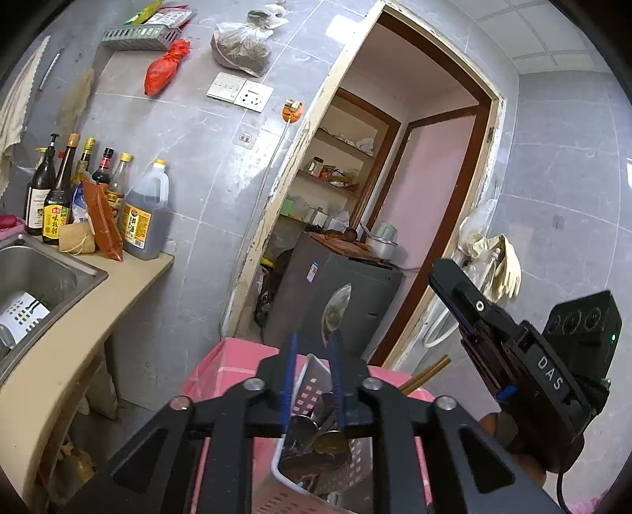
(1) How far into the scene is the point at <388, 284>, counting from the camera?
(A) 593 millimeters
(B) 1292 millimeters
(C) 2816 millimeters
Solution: B
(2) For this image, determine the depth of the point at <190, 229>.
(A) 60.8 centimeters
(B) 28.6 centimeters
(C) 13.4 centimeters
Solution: A
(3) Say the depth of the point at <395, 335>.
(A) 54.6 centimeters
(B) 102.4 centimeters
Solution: B
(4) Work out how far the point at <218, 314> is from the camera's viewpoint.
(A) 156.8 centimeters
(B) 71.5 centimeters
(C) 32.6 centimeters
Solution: B
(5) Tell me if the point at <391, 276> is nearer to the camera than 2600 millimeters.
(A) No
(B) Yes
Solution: B
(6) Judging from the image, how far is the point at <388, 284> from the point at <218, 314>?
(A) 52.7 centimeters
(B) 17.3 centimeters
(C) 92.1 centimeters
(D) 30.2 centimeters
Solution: C
